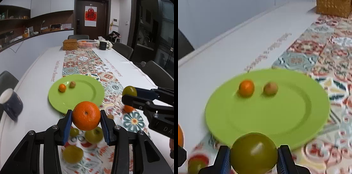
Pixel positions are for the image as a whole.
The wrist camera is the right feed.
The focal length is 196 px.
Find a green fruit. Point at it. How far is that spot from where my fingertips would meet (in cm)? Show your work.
Where the fingertips would meet: pixel (255, 152), depth ≈ 12.9 cm
Green fruit: pixel (253, 154), depth ≈ 10.7 cm
Forward = object depth - fingertip depth = 10.7 - 12.9 = -2.2 cm
Right of the fingertips ≈ -0.1 cm
Down from the fingertips ≈ -0.5 cm
Straight-line distance = √(forward² + right² + down²) = √((-2.2)² + (-0.1)² + (-0.5)²) = 2.3 cm
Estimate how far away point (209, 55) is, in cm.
58.1
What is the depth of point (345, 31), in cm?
62.6
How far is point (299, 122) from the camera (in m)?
0.31
